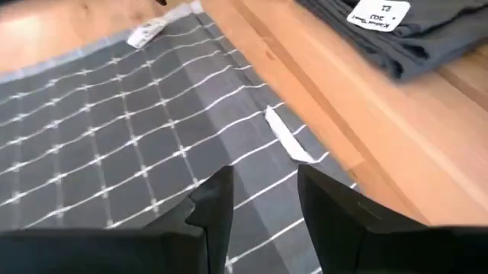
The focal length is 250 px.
Suppose the right side of the image were blacked out. Would the part of the fabric at (x=441, y=30) be hidden?
A: yes
B: no
A
If the image were mistakenly rotated a full 360 degrees, which side of centre would the fabric at (x=441, y=30) land on, left or right?
A: right
B: left
A
